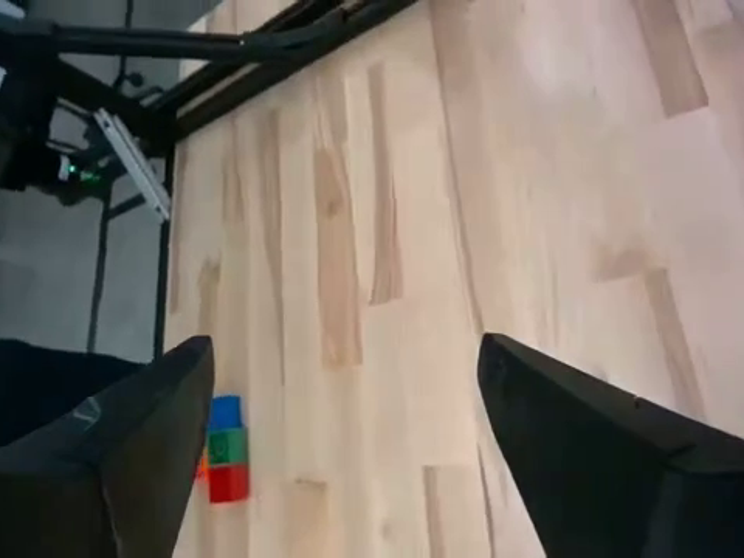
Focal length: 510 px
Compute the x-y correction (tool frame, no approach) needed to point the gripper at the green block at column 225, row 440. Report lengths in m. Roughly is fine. left by 0.09, down by 0.25
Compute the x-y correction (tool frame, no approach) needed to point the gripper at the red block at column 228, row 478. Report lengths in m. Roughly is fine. left by 0.09, down by 0.28
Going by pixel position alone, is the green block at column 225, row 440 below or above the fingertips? below
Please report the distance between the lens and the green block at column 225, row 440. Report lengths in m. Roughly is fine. 0.47
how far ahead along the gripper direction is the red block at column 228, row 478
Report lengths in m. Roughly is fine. 0.27
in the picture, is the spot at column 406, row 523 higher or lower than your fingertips lower
